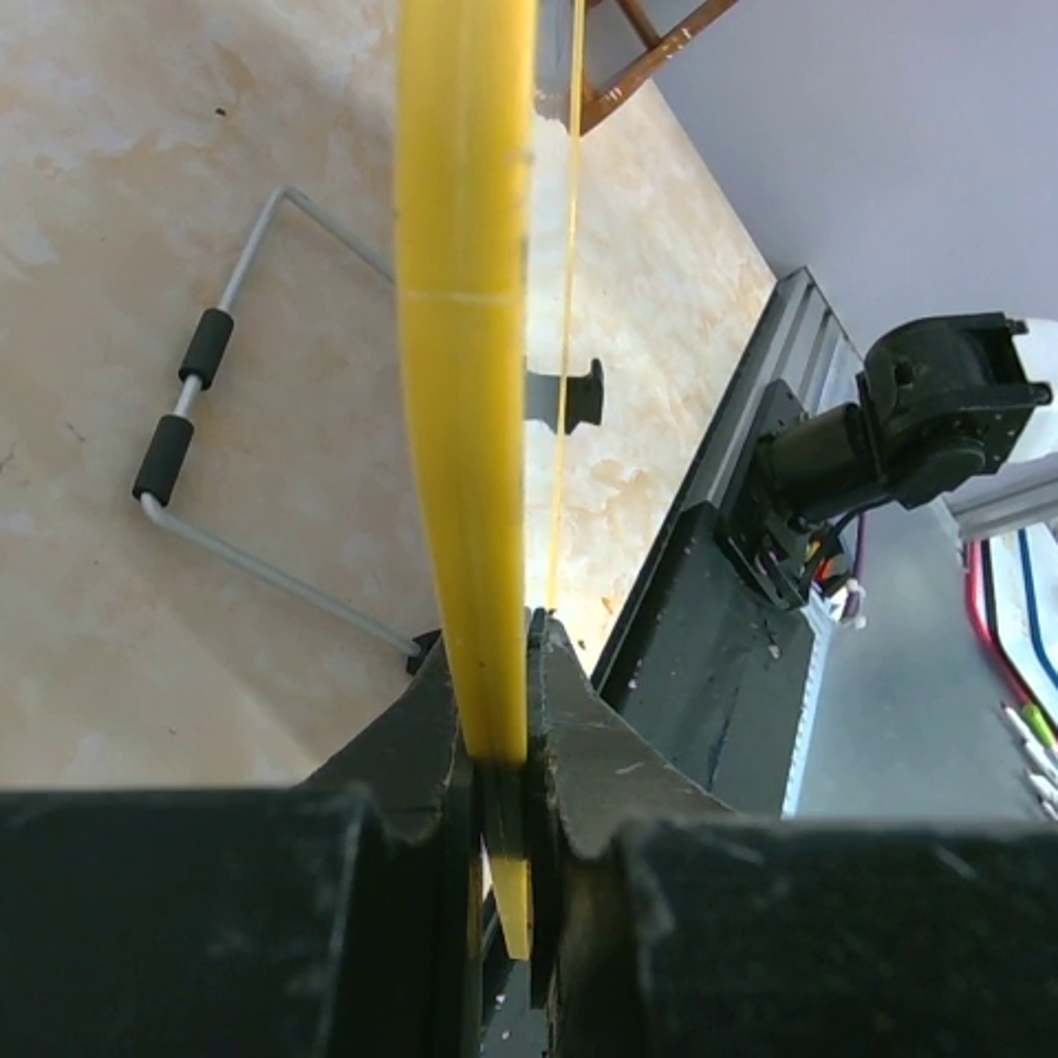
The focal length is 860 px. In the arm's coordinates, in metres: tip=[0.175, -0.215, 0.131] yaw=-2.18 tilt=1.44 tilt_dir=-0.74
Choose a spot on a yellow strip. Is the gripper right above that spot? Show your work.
Yellow strip: at (466, 49)
Spot straight below the gripper: (198, 768)
Offset right in the picture ≈ -0.074 m (as if seen from straight overhead; perspective puts the point's pixel right of the landing spot)
Offset up in the picture ≈ -0.005 m (as if seen from straight overhead; perspective puts the point's pixel above the landing spot)
Picture right, in the arm's axes = (cos(yaw), sin(yaw)) = (cos(-2.18), sin(-2.18)) = (-0.572, -0.820)
Picture up, in the arm's axes = (-sin(yaw), cos(yaw)) = (0.820, -0.572)
Move = offset right · picture right + offset up · picture up = -0.074 · (-0.572, -0.820) + (-0.005) · (0.820, -0.572) = (0.038, 0.064) m
Goal = tip + move = (0.175, -0.215) + (0.038, 0.064) = (0.213, -0.151) m
Distance to move = √(0.038² + 0.064²) = 0.074 m
Lined up (within 0.02 m)? 0.074 ≥ 0.02, so no
